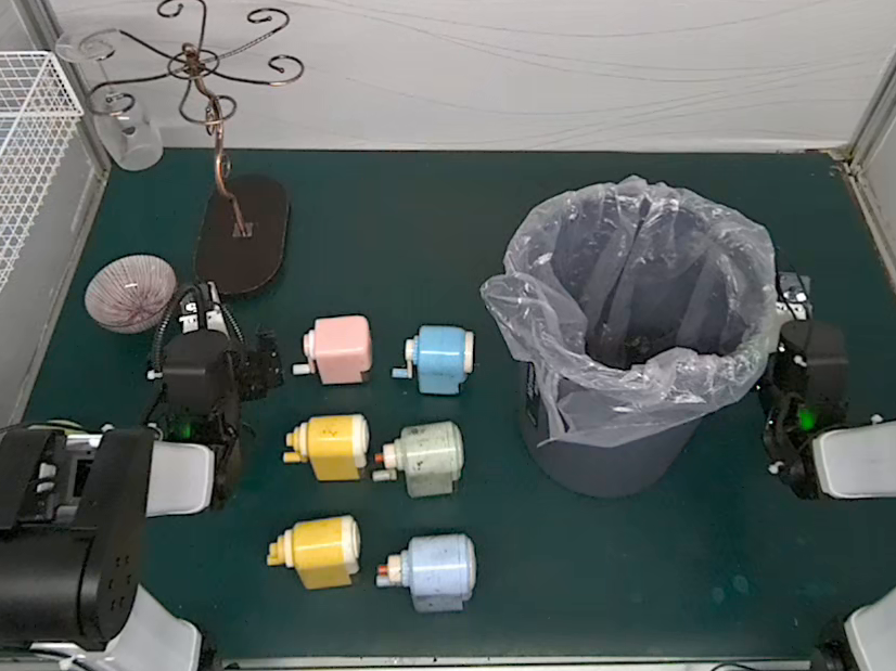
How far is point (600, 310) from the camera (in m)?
0.87
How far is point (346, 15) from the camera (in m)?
1.08
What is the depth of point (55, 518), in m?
0.52
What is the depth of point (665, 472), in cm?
89.7
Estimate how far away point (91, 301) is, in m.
1.01
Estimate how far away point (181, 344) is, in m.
0.76
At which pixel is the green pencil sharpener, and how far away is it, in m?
(430, 457), 0.834 m
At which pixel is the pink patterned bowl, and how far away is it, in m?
(126, 293), 1.051 m
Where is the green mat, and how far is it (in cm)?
(463, 401), 99.4 cm
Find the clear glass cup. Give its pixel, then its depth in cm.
(131, 137), 100.4 cm
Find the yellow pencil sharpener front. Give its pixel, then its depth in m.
(324, 553), 0.781 m
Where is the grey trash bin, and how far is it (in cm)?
(618, 464), 89.9 cm
